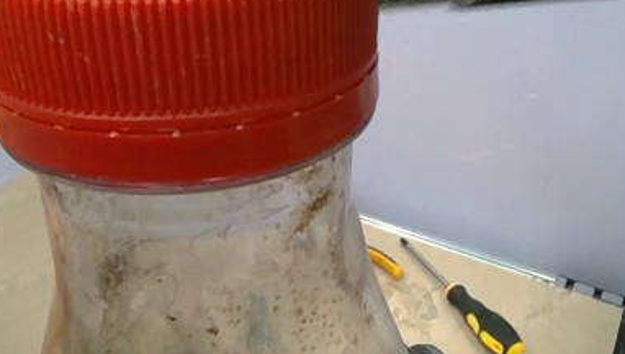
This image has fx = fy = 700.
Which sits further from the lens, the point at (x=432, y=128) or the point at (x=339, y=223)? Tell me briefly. The point at (x=432, y=128) is further.
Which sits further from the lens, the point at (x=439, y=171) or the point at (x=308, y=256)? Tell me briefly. The point at (x=439, y=171) is further.
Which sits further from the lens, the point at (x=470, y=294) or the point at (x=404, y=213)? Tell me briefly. The point at (x=404, y=213) is further.
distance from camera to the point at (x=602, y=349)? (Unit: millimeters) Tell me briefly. Depth: 651 mm.
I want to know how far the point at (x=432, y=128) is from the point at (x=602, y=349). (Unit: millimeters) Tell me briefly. About 285 mm apart.
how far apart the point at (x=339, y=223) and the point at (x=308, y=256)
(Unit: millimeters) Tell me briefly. It's about 6 mm.
